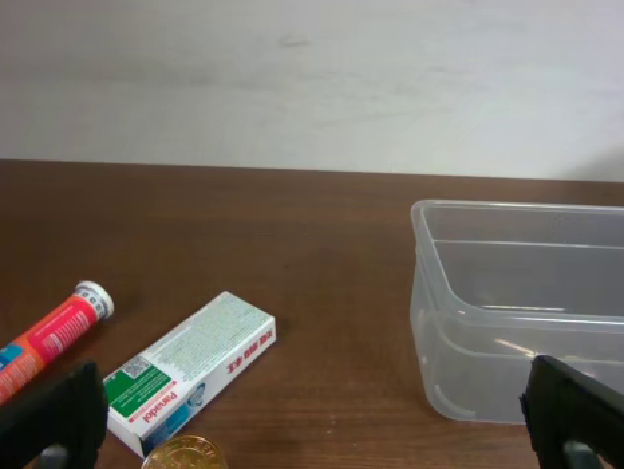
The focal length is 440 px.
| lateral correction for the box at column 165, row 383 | left |
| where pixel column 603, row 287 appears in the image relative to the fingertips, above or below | above |
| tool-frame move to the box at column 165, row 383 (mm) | 95 left, then 131 down, then 127 forward |
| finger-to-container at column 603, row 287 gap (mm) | 362 |
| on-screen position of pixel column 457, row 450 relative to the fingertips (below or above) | below |
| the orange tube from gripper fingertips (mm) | 275 |
